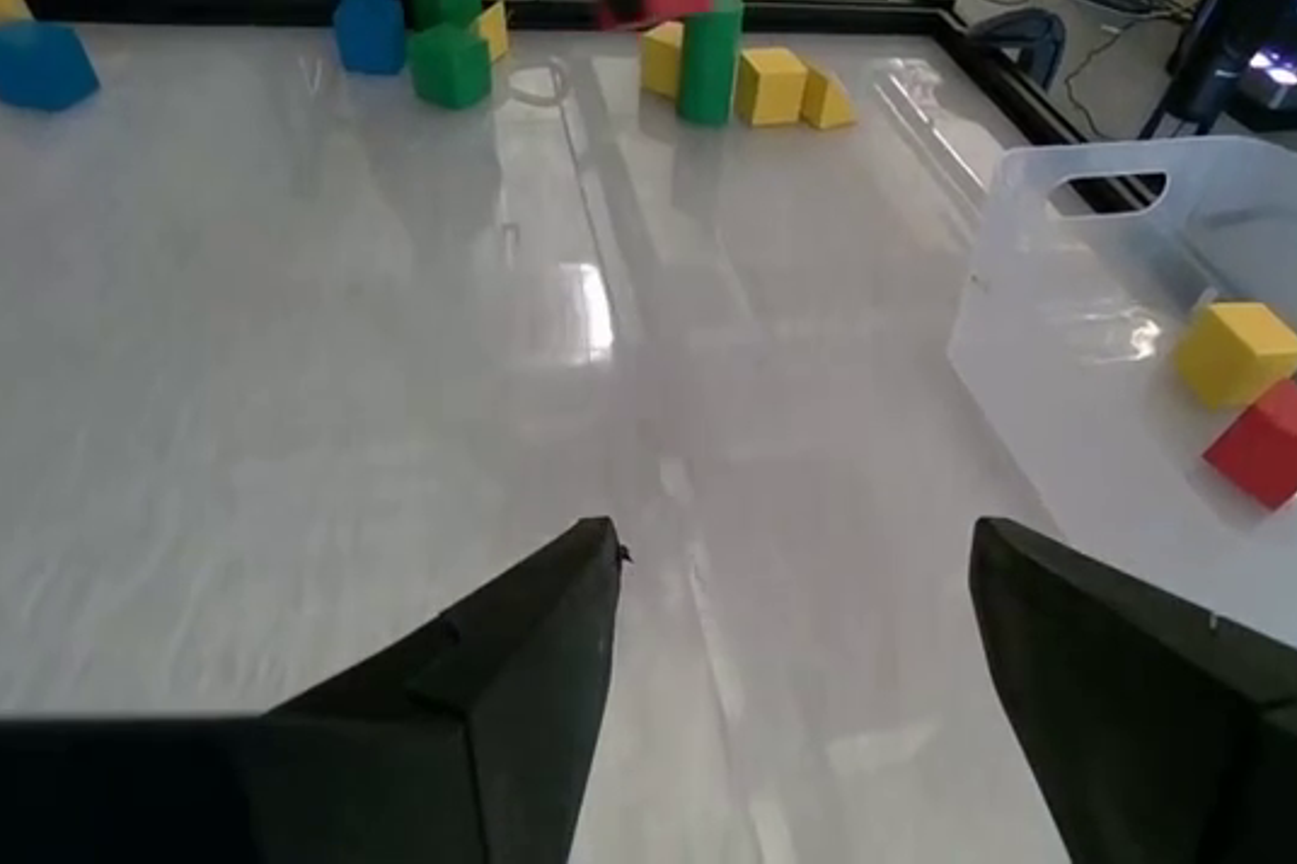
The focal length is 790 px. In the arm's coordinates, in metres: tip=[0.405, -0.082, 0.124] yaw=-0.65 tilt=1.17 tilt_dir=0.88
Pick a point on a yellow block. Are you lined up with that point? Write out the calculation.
Yellow block: pixel (1249, 349)
Going straight down, the gripper lands at: (701, 862)
Error right in the picture ≈ 0.207 m
Error up in the picture ≈ 0.176 m
Picture right, in the arm's axes = (cos(yaw), sin(yaw)) = (cos(-0.65), sin(-0.65)) = (0.796, -0.605)
Picture up, in the arm's axes = (-sin(yaw), cos(yaw)) = (0.605, 0.796)
Move = error right × picture right + error up × picture up = 0.207 × (0.796, -0.605) + 0.176 × (0.605, 0.796) = (0.271, 0.015) m
New position = tip + move = (0.405, -0.082) + (0.271, 0.015) = (0.676, -0.067) m
Length of the move = √(0.271² + 0.015²) = 0.271 m
Lined up (within 0.02 m)? 0.271 ≥ 0.02, so no
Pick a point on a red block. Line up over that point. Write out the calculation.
Red block: pixel (1281, 446)
Going straight down, the gripper lands at: (701, 862)
Error right in the picture ≈ 0.201 m
Error up in the picture ≈ 0.131 m
Picture right, in the arm's axes = (cos(yaw), sin(yaw)) = (cos(-0.65), sin(-0.65)) = (0.796, -0.605)
Picture up, in the arm's axes = (-sin(yaw), cos(yaw)) = (0.605, 0.796)
Move = error right × picture right + error up × picture up = 0.201 × (0.796, -0.605) + 0.131 × (0.605, 0.796) = (0.239, -0.017) m
New position = tip + move = (0.405, -0.082) + (0.239, -0.017) = (0.644, -0.099) m
Length of the move = √(0.239² + (-0.017)²) = 0.240 m
Already lined up (within 0.02 m)? 0.240 ≥ 0.02, so no
